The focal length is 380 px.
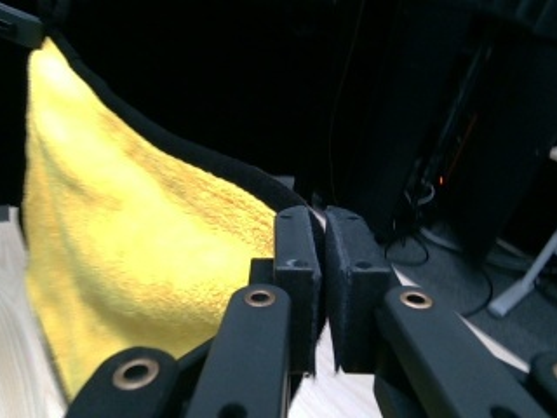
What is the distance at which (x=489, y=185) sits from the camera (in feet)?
5.850

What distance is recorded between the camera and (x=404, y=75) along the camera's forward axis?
1.624m

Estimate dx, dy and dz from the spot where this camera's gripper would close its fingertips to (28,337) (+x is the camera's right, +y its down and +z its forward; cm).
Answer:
(-28.5, 13.5, 30.2)

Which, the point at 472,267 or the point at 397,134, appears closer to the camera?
the point at 397,134

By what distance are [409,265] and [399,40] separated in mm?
1107

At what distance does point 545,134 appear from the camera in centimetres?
147.1

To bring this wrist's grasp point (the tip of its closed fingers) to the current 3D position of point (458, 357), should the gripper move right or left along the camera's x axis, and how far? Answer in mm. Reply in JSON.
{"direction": "right", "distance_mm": 18}

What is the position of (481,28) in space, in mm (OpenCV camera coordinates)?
(888, -790, 1646)

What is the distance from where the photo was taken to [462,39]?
56.44 inches

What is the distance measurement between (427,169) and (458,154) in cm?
19.3

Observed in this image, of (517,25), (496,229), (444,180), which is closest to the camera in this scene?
(517,25)

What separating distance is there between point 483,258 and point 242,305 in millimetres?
1996

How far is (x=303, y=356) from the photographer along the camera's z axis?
0.260 ft

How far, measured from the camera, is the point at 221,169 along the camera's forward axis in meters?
0.179

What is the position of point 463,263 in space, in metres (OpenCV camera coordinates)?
(1.052, 0.312, 2.142)

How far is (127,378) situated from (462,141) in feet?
7.299

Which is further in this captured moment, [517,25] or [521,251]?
[521,251]

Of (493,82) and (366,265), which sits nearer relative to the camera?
(366,265)

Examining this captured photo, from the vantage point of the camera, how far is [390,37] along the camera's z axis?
5.348ft

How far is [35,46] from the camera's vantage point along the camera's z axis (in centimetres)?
32.1

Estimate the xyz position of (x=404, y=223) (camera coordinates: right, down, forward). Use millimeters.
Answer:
(678, 80, 2034)

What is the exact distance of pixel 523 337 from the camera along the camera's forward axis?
5.519 ft

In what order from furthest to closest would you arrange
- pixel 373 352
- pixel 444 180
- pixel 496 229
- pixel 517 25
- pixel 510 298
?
pixel 444 180 → pixel 510 298 → pixel 496 229 → pixel 517 25 → pixel 373 352

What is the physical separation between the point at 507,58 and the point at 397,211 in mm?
859

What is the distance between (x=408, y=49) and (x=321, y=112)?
44.4 centimetres

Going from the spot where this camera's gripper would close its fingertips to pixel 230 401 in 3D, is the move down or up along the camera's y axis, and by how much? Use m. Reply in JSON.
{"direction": "down", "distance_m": 0.019}

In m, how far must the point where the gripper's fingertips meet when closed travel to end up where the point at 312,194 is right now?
1.889
